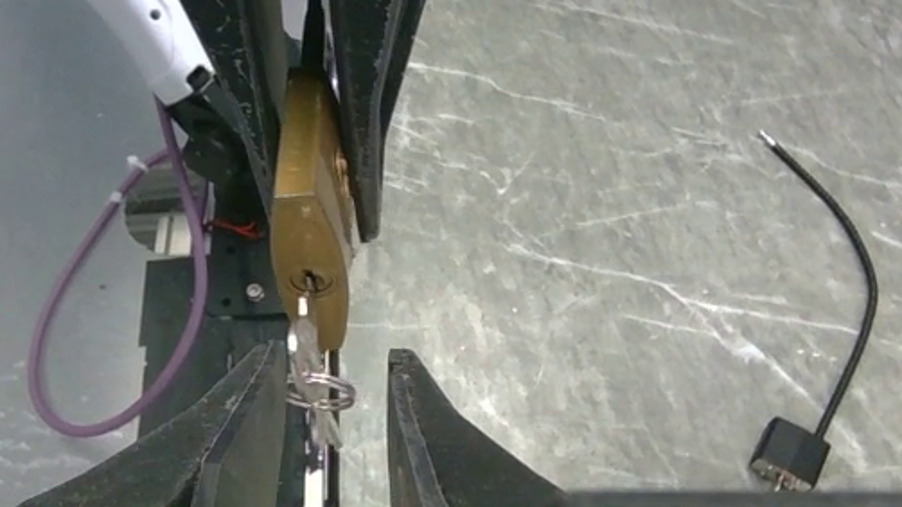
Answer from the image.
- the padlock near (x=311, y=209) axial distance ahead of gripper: 3 centimetres
